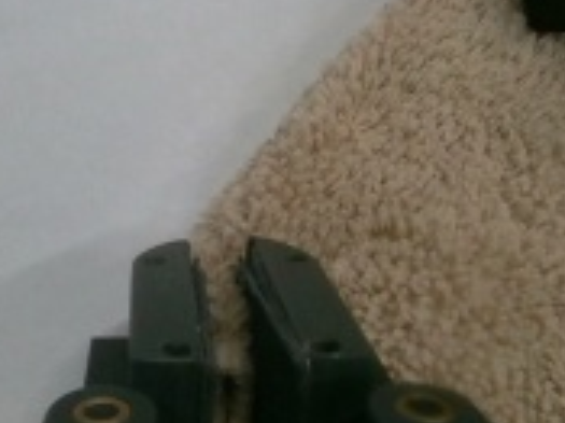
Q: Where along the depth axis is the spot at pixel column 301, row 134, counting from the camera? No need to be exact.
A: About 5 inches from the camera.
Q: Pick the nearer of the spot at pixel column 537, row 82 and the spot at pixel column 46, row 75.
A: The spot at pixel column 46, row 75, I think.
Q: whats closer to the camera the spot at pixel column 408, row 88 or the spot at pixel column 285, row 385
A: The spot at pixel column 285, row 385 is nearer the lens.
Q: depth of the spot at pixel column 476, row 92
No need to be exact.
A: It's 6 inches away.
